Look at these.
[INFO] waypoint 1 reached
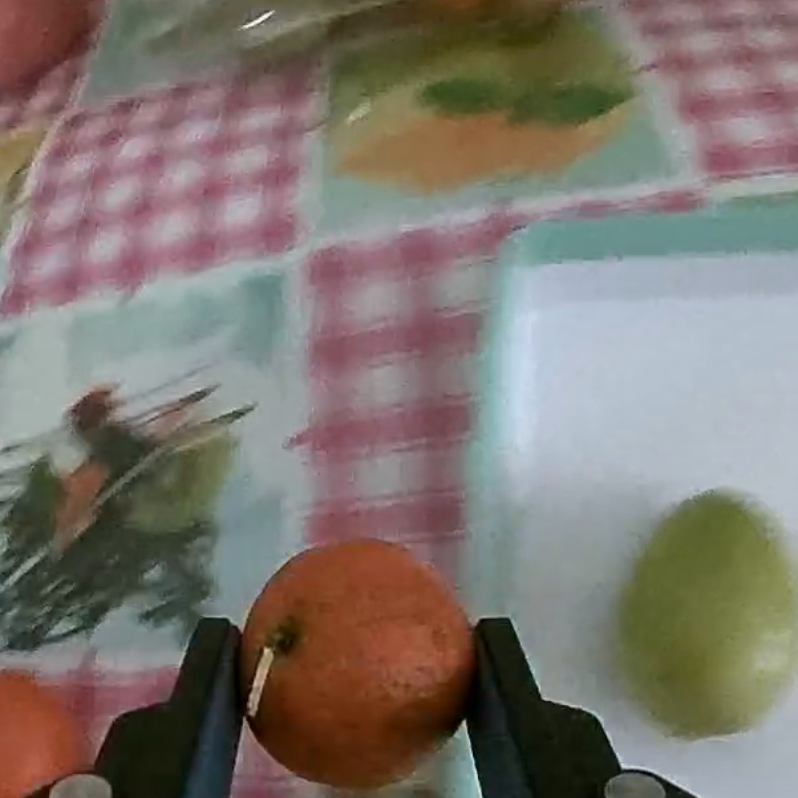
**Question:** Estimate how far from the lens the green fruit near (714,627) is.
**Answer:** 138 mm

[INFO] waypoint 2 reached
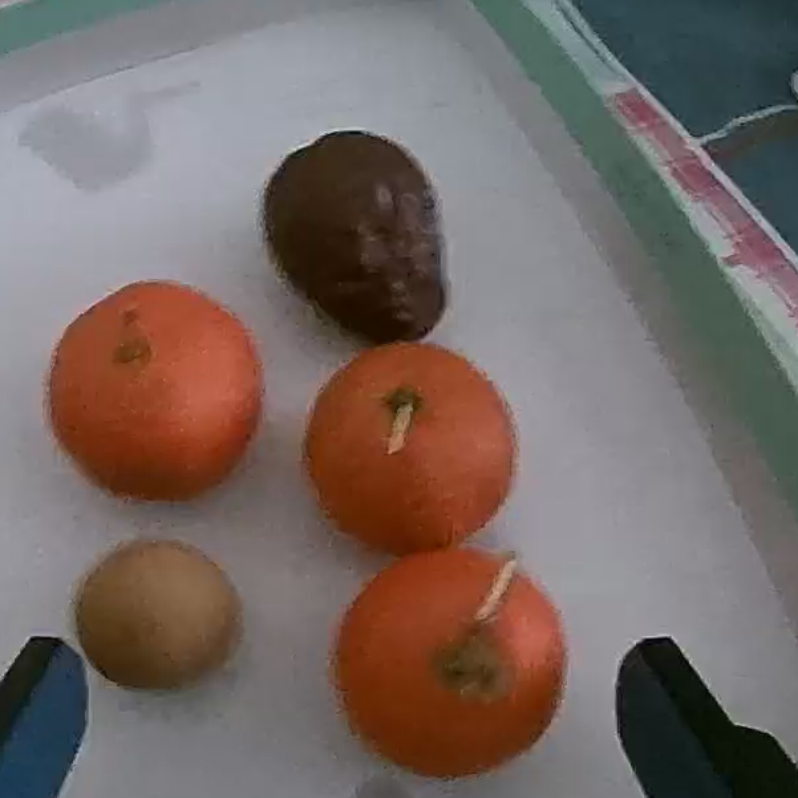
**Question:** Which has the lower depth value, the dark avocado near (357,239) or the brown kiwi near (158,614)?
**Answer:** the brown kiwi

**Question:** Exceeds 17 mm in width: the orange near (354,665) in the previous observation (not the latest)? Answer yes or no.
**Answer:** yes

